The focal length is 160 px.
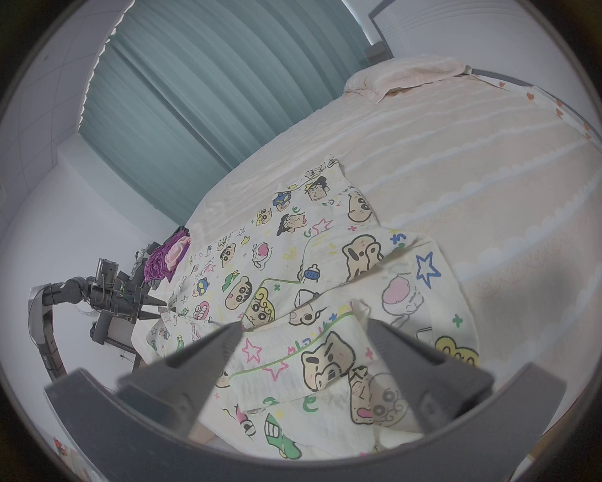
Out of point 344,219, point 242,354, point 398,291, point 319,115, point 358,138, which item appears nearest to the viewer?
point 398,291

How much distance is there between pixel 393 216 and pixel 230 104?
1.706 m

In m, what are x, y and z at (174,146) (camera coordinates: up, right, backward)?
(1.050, -1.397, -1.360)

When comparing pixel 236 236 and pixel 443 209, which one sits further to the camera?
pixel 236 236

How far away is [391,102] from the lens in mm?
346

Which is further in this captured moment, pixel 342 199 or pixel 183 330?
pixel 183 330

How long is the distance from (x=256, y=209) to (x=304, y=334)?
329 millimetres

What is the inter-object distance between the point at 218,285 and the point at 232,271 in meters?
0.045

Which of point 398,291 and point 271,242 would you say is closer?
point 398,291

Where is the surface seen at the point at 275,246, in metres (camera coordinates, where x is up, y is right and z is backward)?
(-0.008, -0.039, -0.249)

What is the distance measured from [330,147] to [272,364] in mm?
428

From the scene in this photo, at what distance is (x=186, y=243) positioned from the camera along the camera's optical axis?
0.663 meters

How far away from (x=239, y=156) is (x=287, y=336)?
180.4cm

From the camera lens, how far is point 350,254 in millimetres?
147

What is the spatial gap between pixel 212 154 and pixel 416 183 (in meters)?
1.913

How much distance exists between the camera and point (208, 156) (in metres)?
1.497

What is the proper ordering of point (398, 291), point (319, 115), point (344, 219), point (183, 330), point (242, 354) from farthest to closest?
point (319, 115)
point (183, 330)
point (344, 219)
point (242, 354)
point (398, 291)

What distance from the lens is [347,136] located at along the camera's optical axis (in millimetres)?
344

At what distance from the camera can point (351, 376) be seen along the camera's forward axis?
9.1cm

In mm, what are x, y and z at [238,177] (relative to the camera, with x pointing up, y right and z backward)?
(369, -362, -872)

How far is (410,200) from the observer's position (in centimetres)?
15.9

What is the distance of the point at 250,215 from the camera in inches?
15.46

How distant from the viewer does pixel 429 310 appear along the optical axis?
0.093 metres
